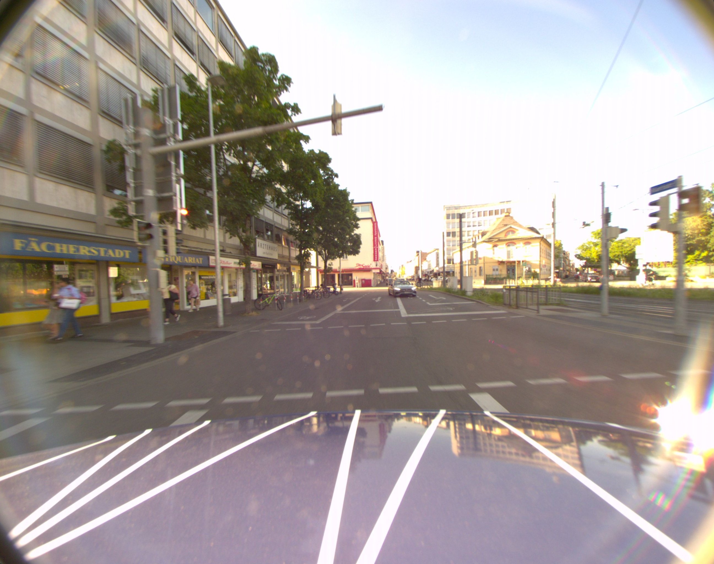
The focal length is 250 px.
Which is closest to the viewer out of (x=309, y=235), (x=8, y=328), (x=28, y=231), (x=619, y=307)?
(x=28, y=231)

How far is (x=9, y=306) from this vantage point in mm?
7567

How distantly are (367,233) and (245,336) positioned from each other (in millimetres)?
40794

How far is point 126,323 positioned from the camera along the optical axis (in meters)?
9.97

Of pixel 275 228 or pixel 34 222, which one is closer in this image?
pixel 34 222

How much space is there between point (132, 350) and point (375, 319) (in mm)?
7242

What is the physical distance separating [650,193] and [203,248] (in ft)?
60.3

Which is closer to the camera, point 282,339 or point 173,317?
point 282,339

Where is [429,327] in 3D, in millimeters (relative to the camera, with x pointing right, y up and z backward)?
(2226, -1329, -7855)

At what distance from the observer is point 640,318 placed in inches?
309

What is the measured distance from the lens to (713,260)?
45701 mm

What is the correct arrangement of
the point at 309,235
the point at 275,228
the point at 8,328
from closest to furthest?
the point at 8,328
the point at 309,235
the point at 275,228

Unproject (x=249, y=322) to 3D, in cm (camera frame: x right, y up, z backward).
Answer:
(-450, -156, -1039)

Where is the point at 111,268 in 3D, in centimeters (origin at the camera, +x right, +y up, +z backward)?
(-1012, 67, -1028)

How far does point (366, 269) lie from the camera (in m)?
48.1

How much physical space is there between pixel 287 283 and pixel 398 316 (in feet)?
60.6

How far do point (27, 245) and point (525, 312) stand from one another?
15285 millimetres

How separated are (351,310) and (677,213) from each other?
464 inches

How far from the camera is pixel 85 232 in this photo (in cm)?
912

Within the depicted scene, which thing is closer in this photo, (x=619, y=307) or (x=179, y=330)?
(x=179, y=330)

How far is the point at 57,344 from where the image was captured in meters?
6.57

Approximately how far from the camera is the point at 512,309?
33.6 ft

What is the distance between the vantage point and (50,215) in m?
8.15
